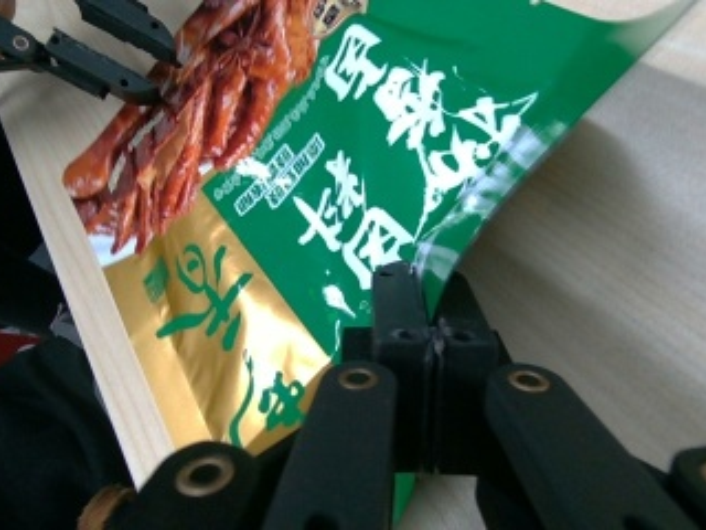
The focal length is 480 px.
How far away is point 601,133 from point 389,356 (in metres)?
0.084

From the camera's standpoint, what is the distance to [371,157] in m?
0.134

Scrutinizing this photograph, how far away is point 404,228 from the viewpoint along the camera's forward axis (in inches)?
4.30

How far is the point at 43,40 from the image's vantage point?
1.099ft

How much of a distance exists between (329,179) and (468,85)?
0.046 metres

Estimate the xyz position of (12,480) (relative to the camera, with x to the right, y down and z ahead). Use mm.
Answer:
(-173, 109, 247)

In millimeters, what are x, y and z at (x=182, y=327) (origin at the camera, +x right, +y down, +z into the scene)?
(-58, 21, 163)

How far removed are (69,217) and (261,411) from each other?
169 mm

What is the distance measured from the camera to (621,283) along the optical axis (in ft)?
0.343

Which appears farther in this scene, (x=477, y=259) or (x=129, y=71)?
(x=129, y=71)

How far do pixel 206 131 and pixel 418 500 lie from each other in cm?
14.2

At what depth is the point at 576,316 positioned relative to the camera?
10.7 cm

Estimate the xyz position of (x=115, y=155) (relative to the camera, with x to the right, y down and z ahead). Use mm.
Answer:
(-105, -49, 215)

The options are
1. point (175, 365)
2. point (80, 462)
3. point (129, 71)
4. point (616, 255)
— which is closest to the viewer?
point (616, 255)

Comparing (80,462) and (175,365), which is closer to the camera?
(175,365)

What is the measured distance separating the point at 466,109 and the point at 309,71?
7.1 centimetres

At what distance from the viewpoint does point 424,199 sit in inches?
4.24

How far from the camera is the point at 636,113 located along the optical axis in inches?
4.47

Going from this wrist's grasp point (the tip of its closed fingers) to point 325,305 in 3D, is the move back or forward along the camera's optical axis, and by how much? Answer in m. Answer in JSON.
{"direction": "forward", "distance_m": 0.018}

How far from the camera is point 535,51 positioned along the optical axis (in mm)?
92

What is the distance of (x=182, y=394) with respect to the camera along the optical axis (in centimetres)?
15.6

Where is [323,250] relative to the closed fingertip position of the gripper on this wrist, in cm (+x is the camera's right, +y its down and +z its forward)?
(-2.0, -1.1, 2.6)

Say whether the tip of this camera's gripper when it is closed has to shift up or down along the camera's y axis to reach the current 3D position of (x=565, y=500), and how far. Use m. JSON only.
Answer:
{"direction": "down", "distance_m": 0.017}

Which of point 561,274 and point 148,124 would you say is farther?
point 148,124

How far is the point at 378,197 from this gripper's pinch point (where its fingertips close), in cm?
3.1

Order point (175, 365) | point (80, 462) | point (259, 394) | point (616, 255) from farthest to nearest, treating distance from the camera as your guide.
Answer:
1. point (80, 462)
2. point (175, 365)
3. point (259, 394)
4. point (616, 255)

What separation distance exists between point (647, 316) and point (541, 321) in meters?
0.022
